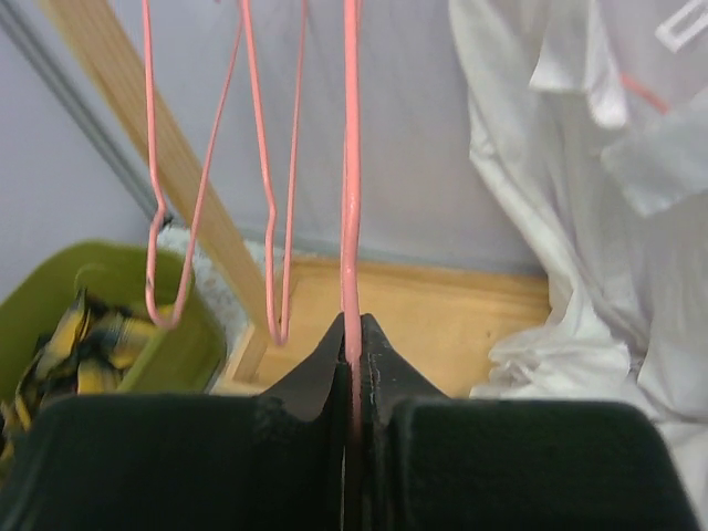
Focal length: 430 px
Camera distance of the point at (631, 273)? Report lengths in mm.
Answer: about 416 mm
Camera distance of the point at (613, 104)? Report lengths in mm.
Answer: about 268 mm
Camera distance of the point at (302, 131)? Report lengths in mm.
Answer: about 595 mm
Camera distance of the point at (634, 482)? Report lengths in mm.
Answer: about 30 mm
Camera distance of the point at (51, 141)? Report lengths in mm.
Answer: about 716 mm
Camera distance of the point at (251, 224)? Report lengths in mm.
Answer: about 843 mm
